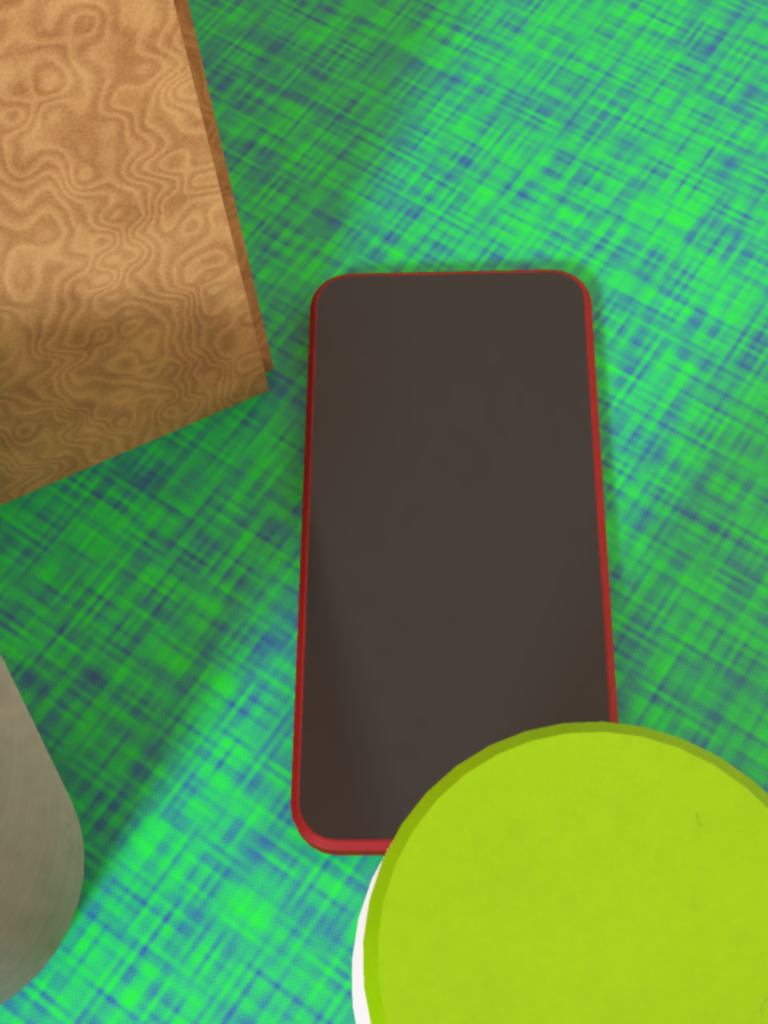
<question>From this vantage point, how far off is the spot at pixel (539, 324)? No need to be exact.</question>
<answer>About 347mm</answer>
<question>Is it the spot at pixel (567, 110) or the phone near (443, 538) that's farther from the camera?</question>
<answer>The spot at pixel (567, 110)</answer>
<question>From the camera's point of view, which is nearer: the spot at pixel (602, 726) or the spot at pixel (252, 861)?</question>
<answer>The spot at pixel (602, 726)</answer>
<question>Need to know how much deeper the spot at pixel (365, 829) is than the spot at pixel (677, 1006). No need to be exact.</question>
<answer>About 128mm</answer>
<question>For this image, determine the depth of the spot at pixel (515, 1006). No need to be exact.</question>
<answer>About 168mm</answer>
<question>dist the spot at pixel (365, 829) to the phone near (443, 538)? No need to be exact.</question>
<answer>About 69mm</answer>
